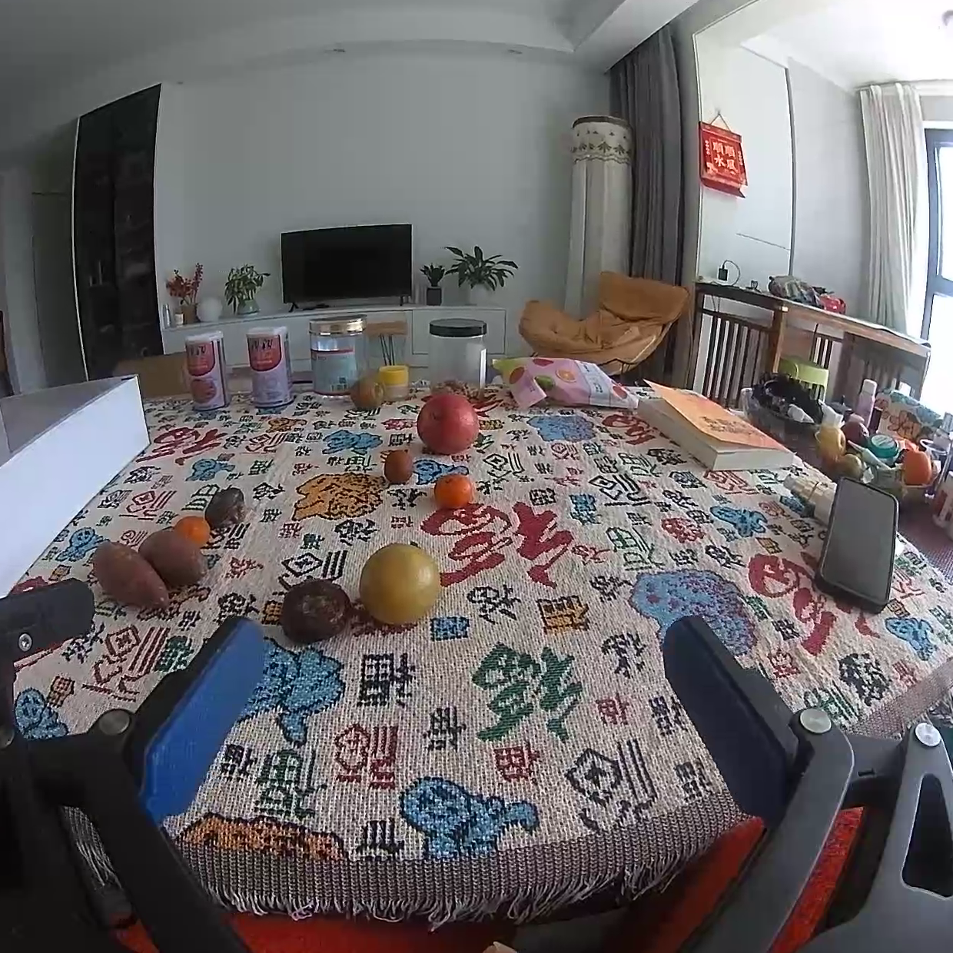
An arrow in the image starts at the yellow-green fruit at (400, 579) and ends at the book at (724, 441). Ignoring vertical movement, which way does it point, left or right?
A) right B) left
A

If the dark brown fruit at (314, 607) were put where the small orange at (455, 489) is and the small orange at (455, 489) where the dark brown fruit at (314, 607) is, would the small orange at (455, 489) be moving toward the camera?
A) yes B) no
A

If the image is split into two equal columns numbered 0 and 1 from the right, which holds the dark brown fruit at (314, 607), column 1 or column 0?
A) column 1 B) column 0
A

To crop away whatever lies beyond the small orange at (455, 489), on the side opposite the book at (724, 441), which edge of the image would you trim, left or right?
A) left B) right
A

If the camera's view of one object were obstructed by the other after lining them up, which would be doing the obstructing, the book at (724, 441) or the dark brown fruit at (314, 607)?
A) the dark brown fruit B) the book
A

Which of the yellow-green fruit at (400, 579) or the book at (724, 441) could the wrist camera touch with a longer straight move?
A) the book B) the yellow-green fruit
A

